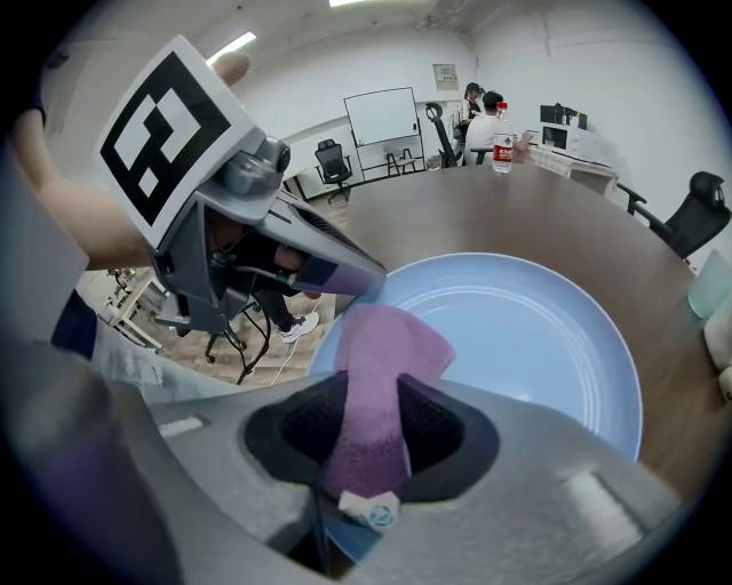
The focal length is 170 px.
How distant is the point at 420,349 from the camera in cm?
11.8

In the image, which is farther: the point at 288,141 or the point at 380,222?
the point at 288,141

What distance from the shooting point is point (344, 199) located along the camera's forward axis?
3119 mm

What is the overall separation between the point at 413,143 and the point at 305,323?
3626 mm

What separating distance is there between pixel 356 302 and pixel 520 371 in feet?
0.500

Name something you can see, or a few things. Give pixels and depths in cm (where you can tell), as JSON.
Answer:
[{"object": "light blue plate", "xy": [538, 333]}, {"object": "purple cloth", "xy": [383, 359], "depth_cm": 10.9}]

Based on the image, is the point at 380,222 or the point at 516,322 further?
the point at 380,222

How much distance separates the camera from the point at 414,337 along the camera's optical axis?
12.1 cm

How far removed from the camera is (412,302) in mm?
163

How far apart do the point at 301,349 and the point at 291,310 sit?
41.7cm

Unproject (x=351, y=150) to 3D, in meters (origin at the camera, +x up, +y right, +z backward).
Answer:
(2.724, -0.334, -2.859)

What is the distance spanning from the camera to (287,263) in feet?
0.316

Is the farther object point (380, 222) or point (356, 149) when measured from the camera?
point (356, 149)

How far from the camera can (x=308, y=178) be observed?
10.585 ft

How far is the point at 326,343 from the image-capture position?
0.449 ft

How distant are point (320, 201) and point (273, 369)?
340.3 cm

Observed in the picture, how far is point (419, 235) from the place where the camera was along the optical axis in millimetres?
266

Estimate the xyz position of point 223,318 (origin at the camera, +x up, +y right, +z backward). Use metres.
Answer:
(-0.023, -0.110, -0.107)
